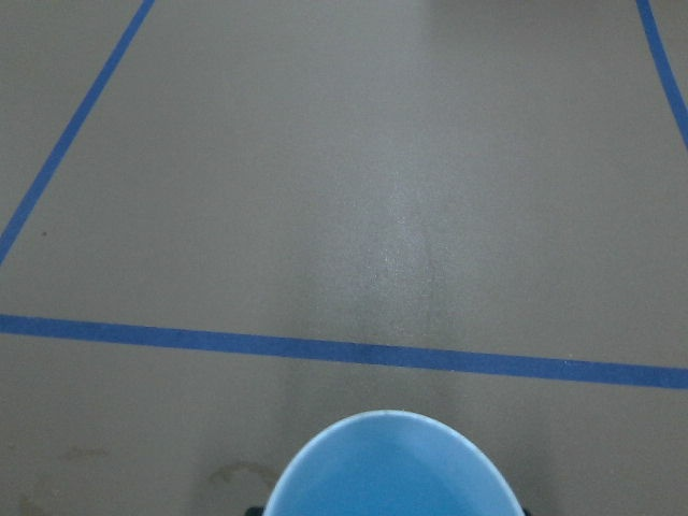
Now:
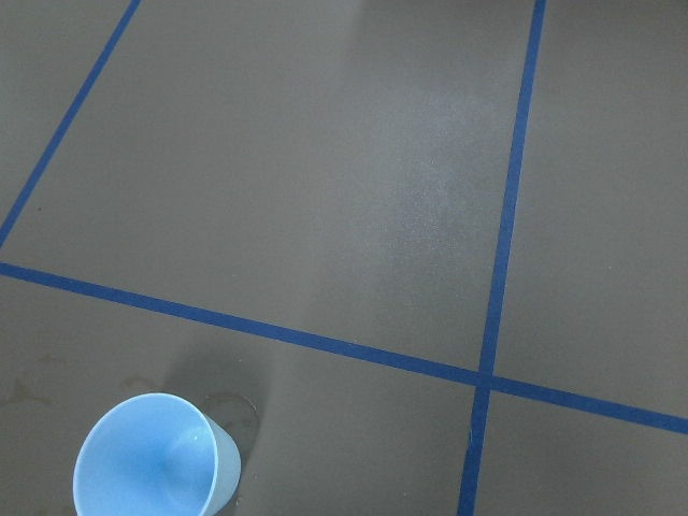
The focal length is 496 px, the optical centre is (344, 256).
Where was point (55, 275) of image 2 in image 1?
[77, 322]
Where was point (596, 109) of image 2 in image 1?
out of view
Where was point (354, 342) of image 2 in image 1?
[569, 358]
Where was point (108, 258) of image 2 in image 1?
[159, 288]
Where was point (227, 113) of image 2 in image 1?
[295, 96]
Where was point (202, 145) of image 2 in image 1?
[270, 134]
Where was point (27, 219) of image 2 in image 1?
[26, 250]
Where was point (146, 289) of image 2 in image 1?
[227, 324]
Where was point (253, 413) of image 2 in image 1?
hidden
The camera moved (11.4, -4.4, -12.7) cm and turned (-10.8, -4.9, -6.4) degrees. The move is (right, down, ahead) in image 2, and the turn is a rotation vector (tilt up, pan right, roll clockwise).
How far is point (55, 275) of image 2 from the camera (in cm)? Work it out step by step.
In image 1: (77, 322)
Lens distortion: small
Corrected for the turn = (77, 322) rotated by (10.8, 4.9, 6.4) degrees = (130, 201)
Parallax in x = 130 - 55 = 75 px
Pixels from centre = 130 - 344 = -214 px
Depth = (focal length * move right - pixels from centre * move ahead) / parallax = (496 * 11.4 - (-214) * (-12.7)) / 75 = (5654.4 - 2717.8) / 75 = 2936.6 / 75 = 39.2 cm
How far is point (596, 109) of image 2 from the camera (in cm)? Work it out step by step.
In image 1: out of view, so can't triangulate
Estimated depth ≈ 41.5 cm
